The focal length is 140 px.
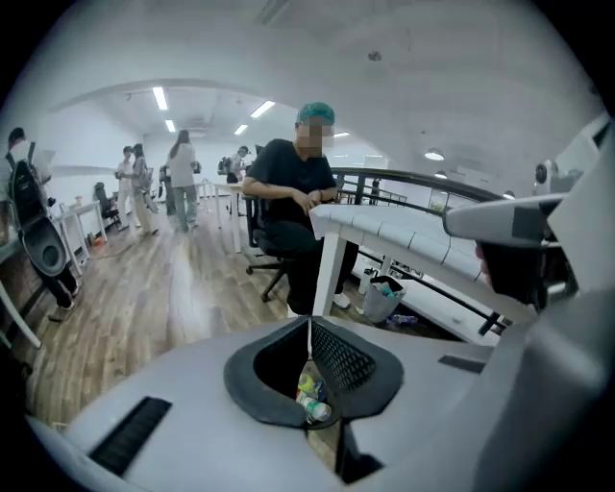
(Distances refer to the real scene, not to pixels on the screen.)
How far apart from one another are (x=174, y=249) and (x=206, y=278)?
0.91 metres

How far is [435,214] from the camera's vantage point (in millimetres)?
825

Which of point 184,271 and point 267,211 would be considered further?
point 184,271

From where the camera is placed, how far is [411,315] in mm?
908

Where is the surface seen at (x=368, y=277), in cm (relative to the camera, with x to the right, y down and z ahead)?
(48.3, 25.7, 109.4)

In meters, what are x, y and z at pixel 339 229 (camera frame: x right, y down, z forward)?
(0.087, -0.043, 0.389)

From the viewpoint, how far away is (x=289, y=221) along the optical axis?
80.6cm

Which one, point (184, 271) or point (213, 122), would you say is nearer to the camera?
point (184, 271)

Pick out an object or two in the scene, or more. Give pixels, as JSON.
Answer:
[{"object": "bin", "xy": [313, 399]}]

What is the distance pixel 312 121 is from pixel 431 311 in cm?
150.2

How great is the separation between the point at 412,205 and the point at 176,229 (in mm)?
3351

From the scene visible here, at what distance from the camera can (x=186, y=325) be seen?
0.68 metres

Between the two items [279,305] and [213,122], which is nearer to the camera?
[279,305]

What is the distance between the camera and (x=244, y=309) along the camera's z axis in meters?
0.89

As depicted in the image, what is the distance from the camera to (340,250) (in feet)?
1.40

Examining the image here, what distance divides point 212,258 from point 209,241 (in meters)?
0.54

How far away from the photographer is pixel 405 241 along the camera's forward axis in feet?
0.80

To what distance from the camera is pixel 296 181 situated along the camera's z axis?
77.7 cm
